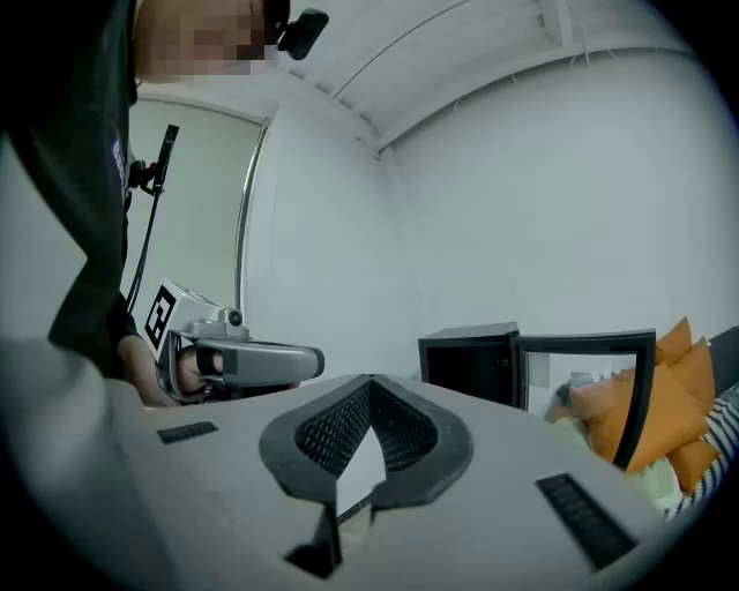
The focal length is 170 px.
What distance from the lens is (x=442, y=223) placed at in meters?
1.116

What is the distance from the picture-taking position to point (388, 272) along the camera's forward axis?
1.176m

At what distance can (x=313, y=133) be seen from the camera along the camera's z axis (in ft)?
3.133

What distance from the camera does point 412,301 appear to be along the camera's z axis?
120.1cm

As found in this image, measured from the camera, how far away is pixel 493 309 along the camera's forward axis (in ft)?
2.906

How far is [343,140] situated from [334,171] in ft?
1.603

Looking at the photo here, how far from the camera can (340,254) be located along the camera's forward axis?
91.2 cm

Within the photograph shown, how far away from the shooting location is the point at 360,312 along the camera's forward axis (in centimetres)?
92.9

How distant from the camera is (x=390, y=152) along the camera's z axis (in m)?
1.413

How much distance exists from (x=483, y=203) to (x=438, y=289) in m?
0.639

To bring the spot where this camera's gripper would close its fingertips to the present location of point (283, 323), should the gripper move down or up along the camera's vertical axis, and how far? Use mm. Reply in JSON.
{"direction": "down", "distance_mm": 72}

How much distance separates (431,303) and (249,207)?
1.152 metres

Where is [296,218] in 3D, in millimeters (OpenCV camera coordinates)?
(-358, -352, 764)

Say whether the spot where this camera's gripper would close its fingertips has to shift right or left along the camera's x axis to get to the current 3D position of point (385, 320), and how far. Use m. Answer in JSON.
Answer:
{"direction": "right", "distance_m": 0.095}

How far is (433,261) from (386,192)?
30.73 inches

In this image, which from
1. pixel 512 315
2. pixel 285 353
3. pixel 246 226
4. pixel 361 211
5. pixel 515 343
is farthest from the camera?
pixel 361 211

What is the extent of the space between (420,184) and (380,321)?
1114 mm

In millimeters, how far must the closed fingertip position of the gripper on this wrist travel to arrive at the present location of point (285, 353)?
52

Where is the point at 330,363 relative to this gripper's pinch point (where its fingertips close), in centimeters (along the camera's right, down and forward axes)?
(-17.2, 26.7, 63.2)

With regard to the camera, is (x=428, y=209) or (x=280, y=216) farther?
(x=428, y=209)

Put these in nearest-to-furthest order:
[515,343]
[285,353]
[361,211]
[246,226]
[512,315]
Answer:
[285,353] → [515,343] → [246,226] → [512,315] → [361,211]

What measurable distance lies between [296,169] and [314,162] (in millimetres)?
175

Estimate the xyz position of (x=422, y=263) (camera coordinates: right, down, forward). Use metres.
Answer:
(0.363, -0.200, 1.196)

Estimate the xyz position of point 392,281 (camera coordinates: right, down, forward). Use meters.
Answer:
(0.146, -0.075, 1.185)

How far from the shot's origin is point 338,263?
895 mm

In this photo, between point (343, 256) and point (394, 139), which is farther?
point (394, 139)

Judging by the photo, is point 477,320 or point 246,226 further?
point 477,320
